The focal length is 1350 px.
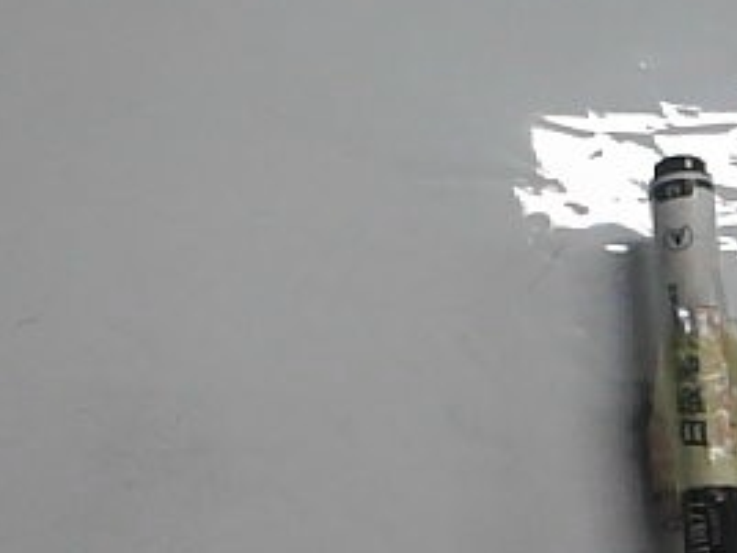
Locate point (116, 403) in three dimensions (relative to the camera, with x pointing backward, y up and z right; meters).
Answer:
(-0.321, -0.029, -0.058)

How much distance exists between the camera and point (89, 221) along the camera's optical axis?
0.340 m

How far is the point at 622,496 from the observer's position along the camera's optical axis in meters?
0.309

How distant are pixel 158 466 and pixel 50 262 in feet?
0.193

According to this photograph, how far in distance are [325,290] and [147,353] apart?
4.5 centimetres

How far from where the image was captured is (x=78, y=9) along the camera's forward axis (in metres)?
0.366

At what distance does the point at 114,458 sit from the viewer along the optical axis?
0.315 metres

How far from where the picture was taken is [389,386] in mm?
321

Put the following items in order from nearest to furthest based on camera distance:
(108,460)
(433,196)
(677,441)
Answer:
1. (677,441)
2. (108,460)
3. (433,196)

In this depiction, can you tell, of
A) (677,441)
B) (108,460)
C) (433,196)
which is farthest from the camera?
(433,196)

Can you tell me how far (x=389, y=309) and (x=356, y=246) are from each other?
0.062 ft

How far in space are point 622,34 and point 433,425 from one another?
0.397 ft

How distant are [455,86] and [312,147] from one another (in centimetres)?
4.1

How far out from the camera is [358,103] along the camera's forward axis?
353 mm

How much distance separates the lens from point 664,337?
0.990 ft

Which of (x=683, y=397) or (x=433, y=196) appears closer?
(x=683, y=397)

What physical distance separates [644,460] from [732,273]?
0.054m

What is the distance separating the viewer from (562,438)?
31.5cm

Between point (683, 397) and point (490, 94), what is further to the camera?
point (490, 94)

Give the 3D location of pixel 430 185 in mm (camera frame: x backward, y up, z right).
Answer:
(-343, 23, 16)

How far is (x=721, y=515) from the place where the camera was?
0.281m

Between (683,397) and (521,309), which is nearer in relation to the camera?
(683,397)

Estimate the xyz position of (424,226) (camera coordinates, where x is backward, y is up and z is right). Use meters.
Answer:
(-0.338, 0.012, 0.014)
